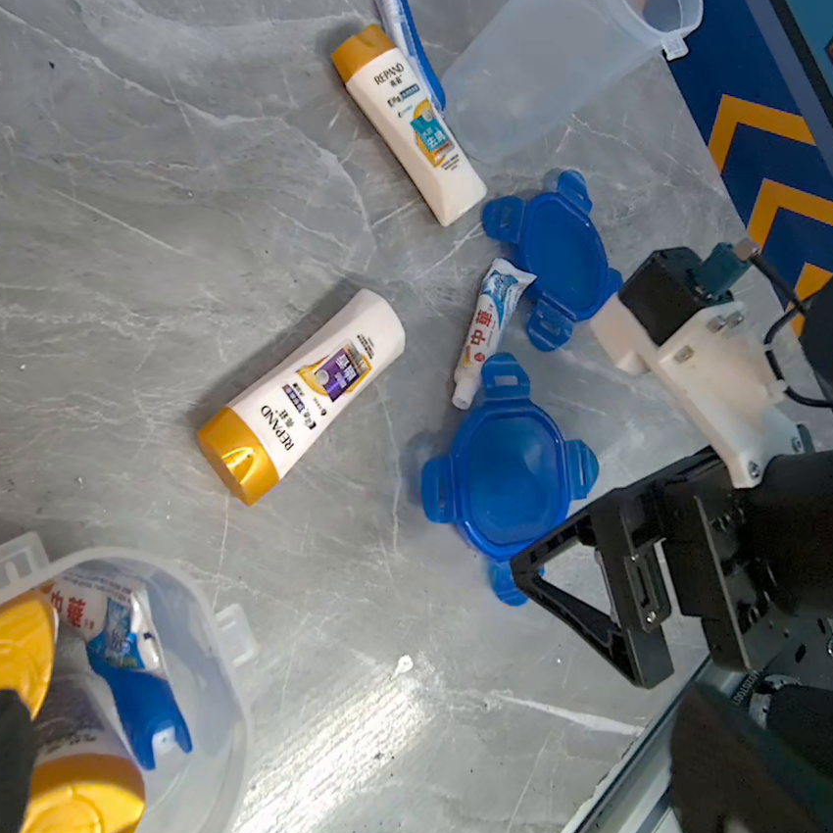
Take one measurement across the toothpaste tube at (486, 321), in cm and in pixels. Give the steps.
Real size ≈ 8.9 cm
Opposite edges: (451, 393), (515, 266)
Size in pixels = √((515 − 451)² + (393 − 266)²) = 142 px
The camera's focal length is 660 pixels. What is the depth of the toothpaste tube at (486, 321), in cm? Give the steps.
Distance = focal length × real size / size in pixels = 660 × 8.9 / 142 = 41.4 cm
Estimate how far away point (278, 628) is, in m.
0.311
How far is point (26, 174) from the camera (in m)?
0.305
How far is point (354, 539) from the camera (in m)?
0.339
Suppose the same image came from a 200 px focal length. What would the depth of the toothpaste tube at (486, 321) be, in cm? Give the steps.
Distance = focal length × real size / size in pixels = 200 × 8.9 / 142 = 12.5 cm
